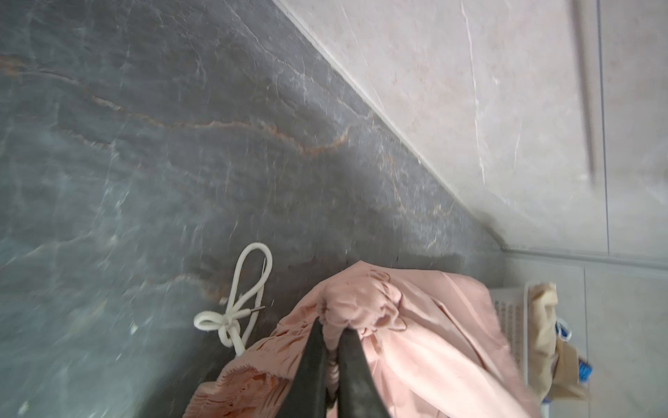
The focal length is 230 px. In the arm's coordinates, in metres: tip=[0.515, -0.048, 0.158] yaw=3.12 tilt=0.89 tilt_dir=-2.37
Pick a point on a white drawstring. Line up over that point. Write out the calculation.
White drawstring: pixel (238, 307)
Spot straight below the gripper: (223, 280)
Error right in the picture ≈ 0.014 m
Error up in the picture ≈ -0.023 m
Picture right, in the arm's axes = (cos(yaw), sin(yaw)) = (cos(3.12), sin(3.12)) = (-1.000, 0.022)
Picture up, in the arm's axes = (-sin(yaw), cos(yaw)) = (-0.022, -1.000)
Move = error right * picture right + error up * picture up = 0.014 * (-1.000, 0.022) + (-0.023) * (-0.022, -1.000) = (-0.013, 0.023) m
New position = tip + move = (0.515, -0.048) + (-0.013, 0.023) = (0.502, -0.025) m
Distance to move = sqrt((-0.013)^2 + 0.023^2) = 0.026 m
Lined up to begin with (within 0.02 m)? 0.026 >= 0.02, so no
